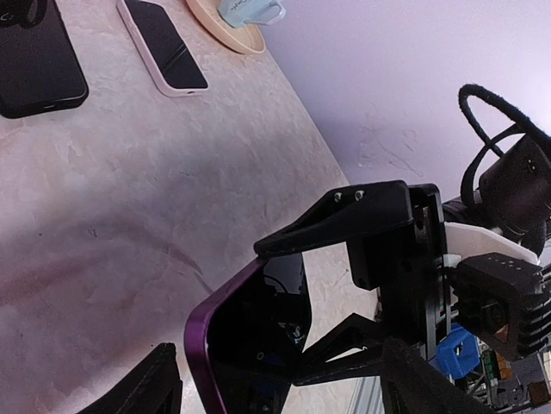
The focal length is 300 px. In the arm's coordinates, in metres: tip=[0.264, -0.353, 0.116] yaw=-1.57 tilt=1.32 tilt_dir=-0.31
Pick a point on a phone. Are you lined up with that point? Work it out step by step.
Phone: pixel (245, 345)
Going straight down, the gripper lands at: (241, 365)
Error right in the picture ≈ 0.003 m
Error up in the picture ≈ 0.009 m
Picture right, in the arm's axes = (cos(yaw), sin(yaw)) = (cos(-1.57), sin(-1.57)) = (0.001, -1.000)
Picture up, in the arm's axes = (-sin(yaw), cos(yaw)) = (1.000, 0.001)
Move = error right × picture right + error up × picture up = 0.003 × (0.001, -1.000) + 0.009 × (1.000, 0.001) = (0.009, -0.003) m
Goal = tip + move = (0.264, -0.353) + (0.009, -0.003) = (0.273, -0.356) m
Distance to move = √(0.009² + (-0.003)²) = 0.009 m
Lined up (within 0.02 m)? 0.009 < 0.02, so yes
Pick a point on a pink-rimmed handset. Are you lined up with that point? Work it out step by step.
Pink-rimmed handset: pixel (162, 43)
Going straight down, the gripper lands at: (241, 365)
Error right in the picture ≈ -0.087 m
Error up in the picture ≈ 0.302 m
Picture right, in the arm's axes = (cos(yaw), sin(yaw)) = (cos(-1.57), sin(-1.57)) = (0.001, -1.000)
Picture up, in the arm's axes = (-sin(yaw), cos(yaw)) = (1.000, 0.001)
Move = error right × picture right + error up × picture up = -0.087 × (0.001, -1.000) + 0.302 × (1.000, 0.001) = (0.302, 0.087) m
Goal = tip + move = (0.264, -0.353) + (0.302, 0.087) = (0.566, -0.266) m
Distance to move = √(0.302² + 0.087²) = 0.314 m
Lined up (within 0.02 m)? 0.314 ≥ 0.02, so no
